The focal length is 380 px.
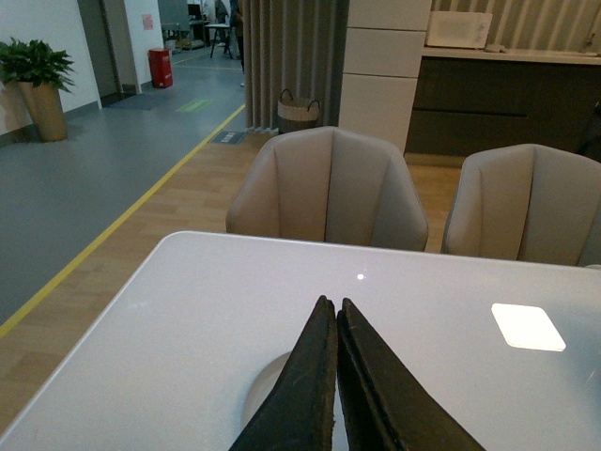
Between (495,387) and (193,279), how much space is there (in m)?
0.51

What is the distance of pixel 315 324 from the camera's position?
0.279ft

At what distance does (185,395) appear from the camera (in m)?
0.47

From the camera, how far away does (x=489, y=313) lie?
628 mm

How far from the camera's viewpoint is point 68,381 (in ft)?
1.61

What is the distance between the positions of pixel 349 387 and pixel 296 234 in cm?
90.6

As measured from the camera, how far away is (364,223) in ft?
3.09

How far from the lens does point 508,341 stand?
57.1 cm

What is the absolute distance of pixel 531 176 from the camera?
89.1 centimetres

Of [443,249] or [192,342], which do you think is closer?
[192,342]

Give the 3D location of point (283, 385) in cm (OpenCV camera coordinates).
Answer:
(-0.3, 2.8, 6.8)

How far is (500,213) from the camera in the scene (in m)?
0.90

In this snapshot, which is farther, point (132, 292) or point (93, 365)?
point (132, 292)

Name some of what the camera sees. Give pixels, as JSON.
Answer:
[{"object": "potted plant", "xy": [38, 79]}, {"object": "red bin", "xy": [161, 69]}, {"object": "microwave", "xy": [457, 28]}]

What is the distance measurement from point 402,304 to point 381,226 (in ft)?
1.01

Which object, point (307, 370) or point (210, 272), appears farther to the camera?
point (210, 272)

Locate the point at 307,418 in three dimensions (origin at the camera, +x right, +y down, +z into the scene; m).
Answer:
(0.001, 0.030, 0.060)

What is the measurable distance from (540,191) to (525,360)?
509mm
